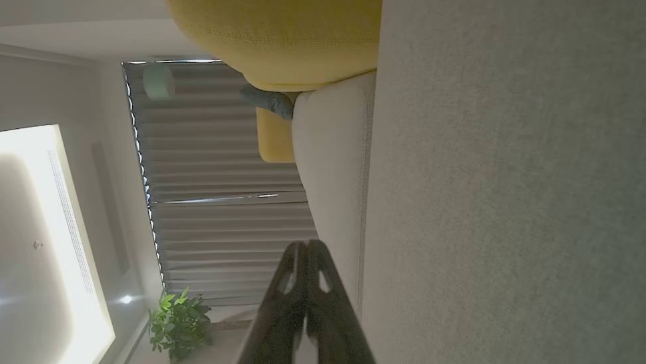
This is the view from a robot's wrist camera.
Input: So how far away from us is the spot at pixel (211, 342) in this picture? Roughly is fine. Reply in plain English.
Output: Depth: 3.5 m.
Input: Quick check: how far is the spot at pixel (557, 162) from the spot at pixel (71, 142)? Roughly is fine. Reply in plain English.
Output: I'd say 3.8 m.
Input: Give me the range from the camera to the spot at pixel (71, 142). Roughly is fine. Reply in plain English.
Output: Roughly 3.0 m.
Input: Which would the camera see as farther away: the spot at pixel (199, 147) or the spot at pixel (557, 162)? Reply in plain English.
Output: The spot at pixel (199, 147) is the more distant one.
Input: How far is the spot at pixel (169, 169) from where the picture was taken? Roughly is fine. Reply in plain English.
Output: The camera is 3.8 m from the spot at pixel (169, 169).
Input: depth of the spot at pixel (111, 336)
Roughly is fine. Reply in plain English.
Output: 3.2 m.
